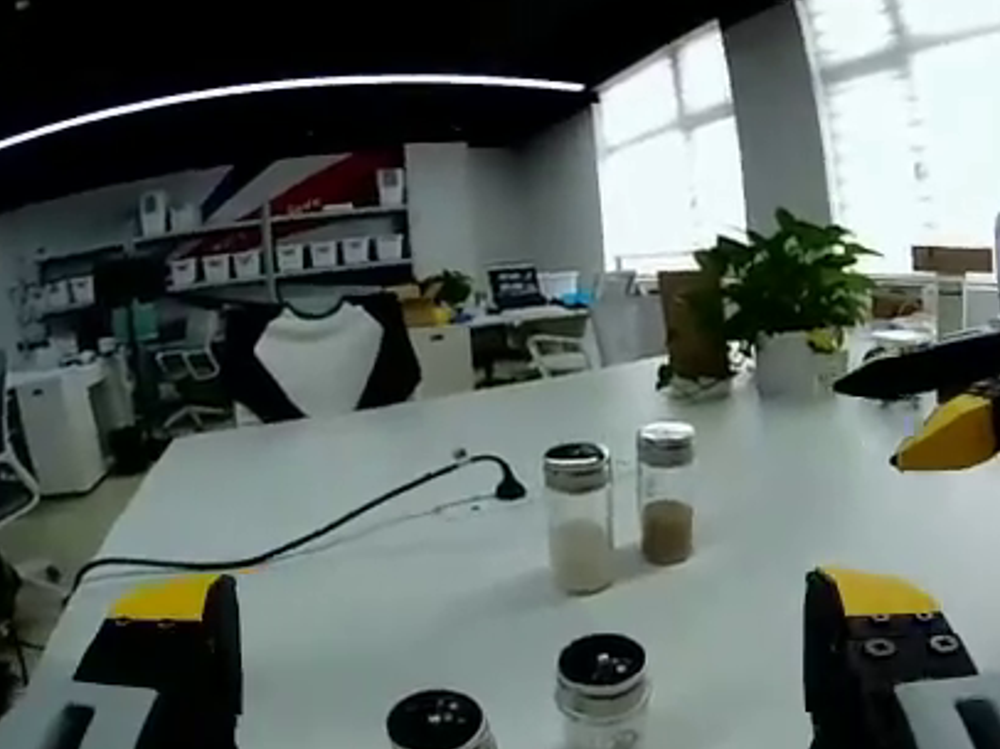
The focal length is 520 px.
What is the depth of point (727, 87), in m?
2.846
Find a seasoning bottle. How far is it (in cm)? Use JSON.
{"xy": [442, 740], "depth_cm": 16.5}
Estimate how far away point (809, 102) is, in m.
2.257
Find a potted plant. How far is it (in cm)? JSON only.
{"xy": [791, 289], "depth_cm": 88.3}
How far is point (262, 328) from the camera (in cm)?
112.6
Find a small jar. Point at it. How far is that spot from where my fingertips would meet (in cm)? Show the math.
Where the fingertips would meet: pixel (515, 551), depth ≈ 12.4 cm
Small jar: pixel (577, 474), depth ≈ 38.7 cm
Ahead = object depth - fingertip depth = 38.7 - 12.4 = 26.3 cm
Right of the fingertips ≈ 4.3 cm
Down from the fingertips ≈ 4.3 cm
Distance = √(ahead² + right² + down²) = √(26.3² + 4.3² + 4.3²) = 27.0 cm
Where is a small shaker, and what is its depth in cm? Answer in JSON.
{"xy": [604, 691], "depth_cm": 19.3}
